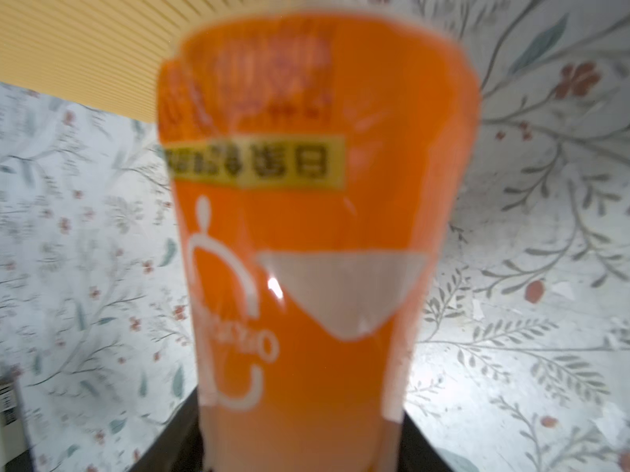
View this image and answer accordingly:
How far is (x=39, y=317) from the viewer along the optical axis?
0.286m

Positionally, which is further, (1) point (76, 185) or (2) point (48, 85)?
(1) point (76, 185)

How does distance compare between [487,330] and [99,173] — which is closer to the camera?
[487,330]

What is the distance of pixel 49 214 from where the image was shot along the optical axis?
269 millimetres

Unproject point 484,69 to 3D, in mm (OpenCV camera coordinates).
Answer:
(86, -80, 141)

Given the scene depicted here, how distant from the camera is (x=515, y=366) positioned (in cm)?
14.6

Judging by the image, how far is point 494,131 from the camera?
142mm

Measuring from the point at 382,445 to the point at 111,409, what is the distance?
0.313 meters

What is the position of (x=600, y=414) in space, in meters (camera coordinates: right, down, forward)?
(0.132, 0.077, 0.137)

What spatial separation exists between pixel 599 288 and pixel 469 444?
98mm

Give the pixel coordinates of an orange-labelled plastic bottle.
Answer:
(317, 229)

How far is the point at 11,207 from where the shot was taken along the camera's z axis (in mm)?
293

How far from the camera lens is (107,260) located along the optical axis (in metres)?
0.243

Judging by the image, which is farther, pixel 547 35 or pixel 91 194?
pixel 91 194

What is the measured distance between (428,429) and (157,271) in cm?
22.5

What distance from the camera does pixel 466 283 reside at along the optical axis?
150 mm

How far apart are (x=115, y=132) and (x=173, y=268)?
0.439 ft

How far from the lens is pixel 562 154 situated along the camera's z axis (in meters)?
0.135
